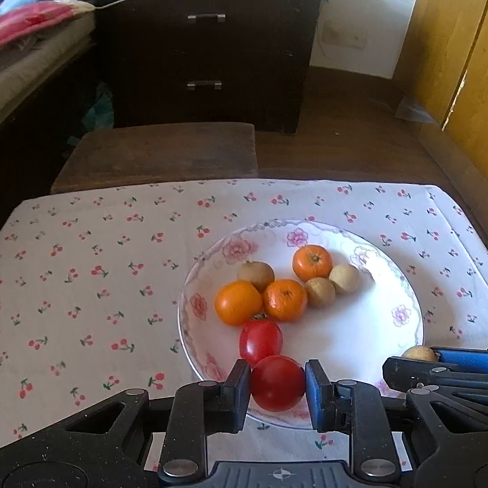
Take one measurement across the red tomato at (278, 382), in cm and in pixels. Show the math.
Actual size: about 2.6 cm
Edges: (278, 355), (278, 412)
Size in the image = 412 - 355 = 57 px
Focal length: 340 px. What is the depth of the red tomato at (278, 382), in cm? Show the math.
Depth = focal length * actual size / size in the image = 340 * 2.6 / 57 = 15.5 cm
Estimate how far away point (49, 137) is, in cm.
47.5
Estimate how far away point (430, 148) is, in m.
1.01
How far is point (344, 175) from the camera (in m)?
0.86
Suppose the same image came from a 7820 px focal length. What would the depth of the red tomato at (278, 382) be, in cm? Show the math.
Depth = focal length * actual size / size in the image = 7820 * 2.6 / 57 = 356.7 cm
